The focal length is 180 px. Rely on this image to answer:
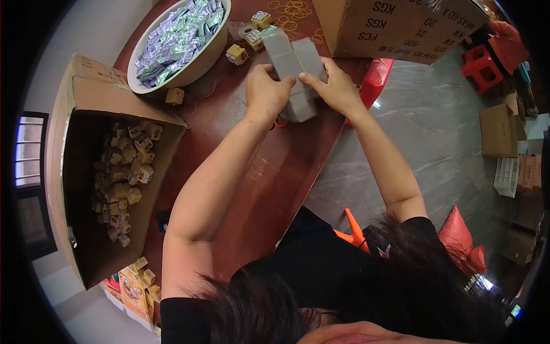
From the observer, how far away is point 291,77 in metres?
0.298

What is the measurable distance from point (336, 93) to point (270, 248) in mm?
383

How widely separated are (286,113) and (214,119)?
0.193 m

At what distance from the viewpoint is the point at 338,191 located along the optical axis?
3.416 ft

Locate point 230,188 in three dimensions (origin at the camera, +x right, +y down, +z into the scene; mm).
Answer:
(-81, 24, 242)

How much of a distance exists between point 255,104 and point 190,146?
0.284m

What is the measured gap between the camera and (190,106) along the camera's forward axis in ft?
1.402

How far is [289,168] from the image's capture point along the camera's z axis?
40.3 cm

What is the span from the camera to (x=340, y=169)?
1025 millimetres

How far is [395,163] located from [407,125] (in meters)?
0.904

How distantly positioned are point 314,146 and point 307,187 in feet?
0.316

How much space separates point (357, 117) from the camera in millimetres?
278

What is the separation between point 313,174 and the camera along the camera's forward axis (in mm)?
400

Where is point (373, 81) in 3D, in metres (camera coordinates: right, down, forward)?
(0.334, -0.347, 0.561)

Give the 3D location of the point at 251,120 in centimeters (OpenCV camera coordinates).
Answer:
(-4.9, -7.0, 23.3)

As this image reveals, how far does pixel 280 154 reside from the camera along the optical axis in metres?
0.406

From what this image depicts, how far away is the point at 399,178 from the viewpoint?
28.4cm
